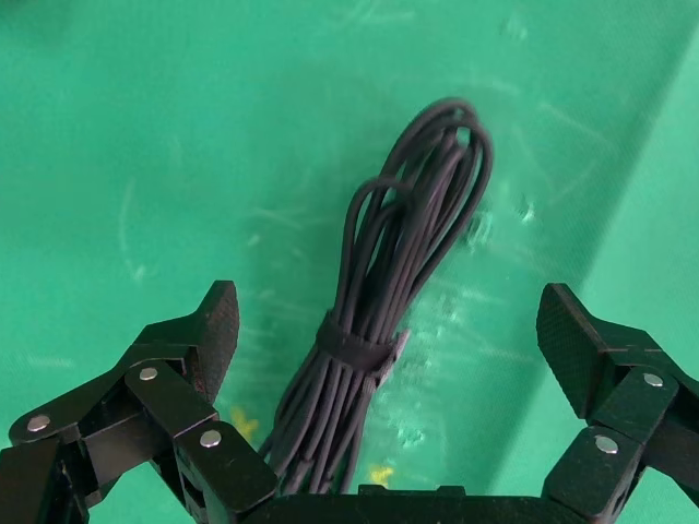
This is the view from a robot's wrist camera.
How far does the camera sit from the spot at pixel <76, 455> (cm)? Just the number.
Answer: 9.5
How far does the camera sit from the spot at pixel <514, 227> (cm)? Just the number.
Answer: 19.0
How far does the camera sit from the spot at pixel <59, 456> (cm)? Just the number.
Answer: 8.6
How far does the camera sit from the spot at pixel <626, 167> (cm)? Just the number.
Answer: 18.7
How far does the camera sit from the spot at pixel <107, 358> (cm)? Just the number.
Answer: 19.9
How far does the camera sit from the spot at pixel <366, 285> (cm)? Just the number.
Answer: 18.0
